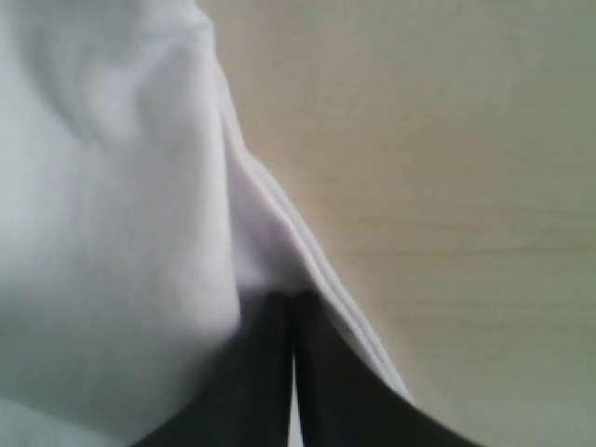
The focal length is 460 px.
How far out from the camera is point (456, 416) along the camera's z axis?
13.4 centimetres

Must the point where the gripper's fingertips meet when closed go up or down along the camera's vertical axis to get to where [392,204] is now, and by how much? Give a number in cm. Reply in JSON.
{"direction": "up", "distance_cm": 3.4}

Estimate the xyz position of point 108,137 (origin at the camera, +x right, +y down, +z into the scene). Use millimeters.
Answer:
(-41, -15, 101)

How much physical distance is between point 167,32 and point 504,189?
0.08 metres

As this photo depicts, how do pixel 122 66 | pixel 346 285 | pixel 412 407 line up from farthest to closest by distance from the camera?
pixel 346 285, pixel 122 66, pixel 412 407

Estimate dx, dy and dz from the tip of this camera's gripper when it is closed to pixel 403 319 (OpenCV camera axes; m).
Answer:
(0.027, -0.004, 0.000)

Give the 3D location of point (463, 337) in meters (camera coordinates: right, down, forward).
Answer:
(0.044, 0.035, 0.121)

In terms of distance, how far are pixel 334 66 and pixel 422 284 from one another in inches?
2.27

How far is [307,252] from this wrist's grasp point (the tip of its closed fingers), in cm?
2.4

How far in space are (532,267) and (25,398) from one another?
0.14m

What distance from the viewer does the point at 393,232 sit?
0.359 feet

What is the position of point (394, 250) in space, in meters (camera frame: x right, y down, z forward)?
(0.024, 0.011, 0.112)

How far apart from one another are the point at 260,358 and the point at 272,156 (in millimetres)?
44

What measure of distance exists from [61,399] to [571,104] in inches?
5.75

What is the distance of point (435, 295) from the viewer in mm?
116

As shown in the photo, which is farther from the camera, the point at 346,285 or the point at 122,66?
the point at 346,285

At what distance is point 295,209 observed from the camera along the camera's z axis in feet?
0.36

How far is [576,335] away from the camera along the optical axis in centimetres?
11.8

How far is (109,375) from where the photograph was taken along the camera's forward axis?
0.412 ft

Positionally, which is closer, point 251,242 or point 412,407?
point 412,407

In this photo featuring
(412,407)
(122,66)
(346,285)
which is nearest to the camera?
(412,407)

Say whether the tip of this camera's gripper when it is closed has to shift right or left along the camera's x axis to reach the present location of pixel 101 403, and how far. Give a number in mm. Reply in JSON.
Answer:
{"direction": "left", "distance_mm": 56}

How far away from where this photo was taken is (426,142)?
3.92 inches

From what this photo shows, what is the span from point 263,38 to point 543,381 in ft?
0.37

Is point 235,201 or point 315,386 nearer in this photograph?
point 315,386

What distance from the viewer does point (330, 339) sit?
0.09 metres

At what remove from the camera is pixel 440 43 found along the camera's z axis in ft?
0.30
